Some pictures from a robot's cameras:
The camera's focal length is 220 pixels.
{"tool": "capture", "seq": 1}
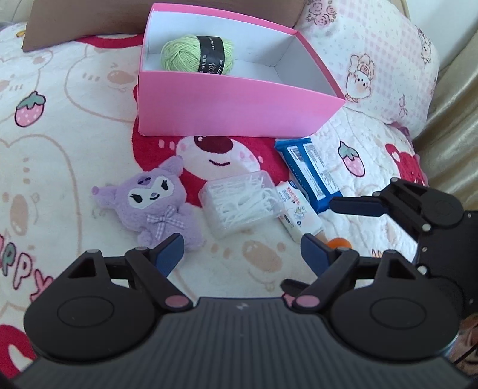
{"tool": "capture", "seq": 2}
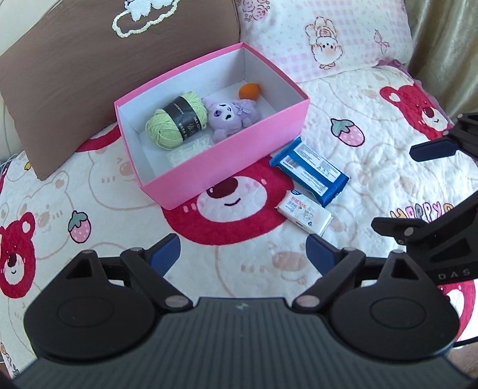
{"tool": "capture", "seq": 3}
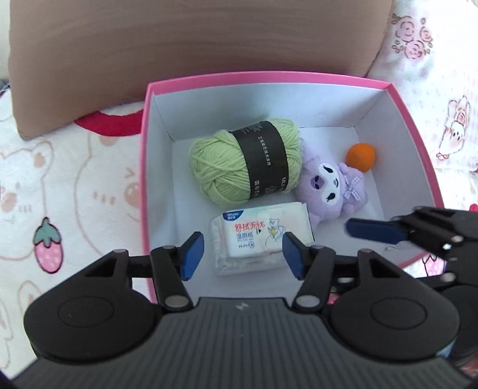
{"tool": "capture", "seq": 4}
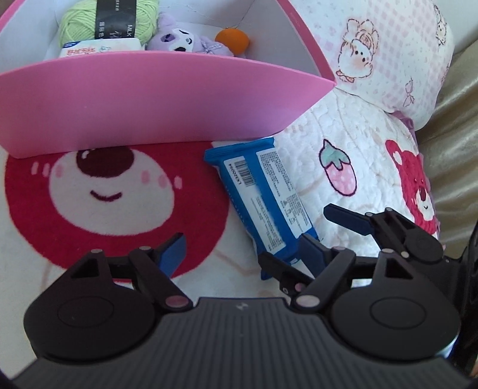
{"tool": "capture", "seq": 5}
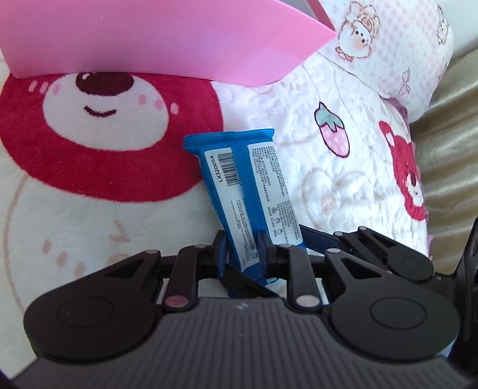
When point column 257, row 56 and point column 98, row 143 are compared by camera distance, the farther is point column 257, row 56.
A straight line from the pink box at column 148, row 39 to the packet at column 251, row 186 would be 139 mm long.
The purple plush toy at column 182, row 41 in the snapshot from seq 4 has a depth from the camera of 190 mm.
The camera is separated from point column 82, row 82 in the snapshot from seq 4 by 90 mm.
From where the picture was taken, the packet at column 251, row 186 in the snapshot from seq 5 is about 168 mm away.
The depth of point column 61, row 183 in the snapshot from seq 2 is 403 mm.
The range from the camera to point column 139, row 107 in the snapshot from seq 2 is 387 mm.
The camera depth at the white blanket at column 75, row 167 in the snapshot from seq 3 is 253 mm.
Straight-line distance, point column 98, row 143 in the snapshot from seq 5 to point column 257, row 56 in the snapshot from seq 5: 150 mm.
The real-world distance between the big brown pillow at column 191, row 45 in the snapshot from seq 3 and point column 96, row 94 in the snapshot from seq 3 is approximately 150 mm.
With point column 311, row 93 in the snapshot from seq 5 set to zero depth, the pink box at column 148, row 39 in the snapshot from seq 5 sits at -147 mm.
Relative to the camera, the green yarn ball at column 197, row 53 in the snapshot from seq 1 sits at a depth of 284 mm.
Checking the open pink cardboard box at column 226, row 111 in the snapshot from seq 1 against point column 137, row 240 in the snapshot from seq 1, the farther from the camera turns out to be the open pink cardboard box at column 226, row 111 in the snapshot from seq 1.
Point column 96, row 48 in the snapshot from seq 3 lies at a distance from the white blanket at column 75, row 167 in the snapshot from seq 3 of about 167 mm.
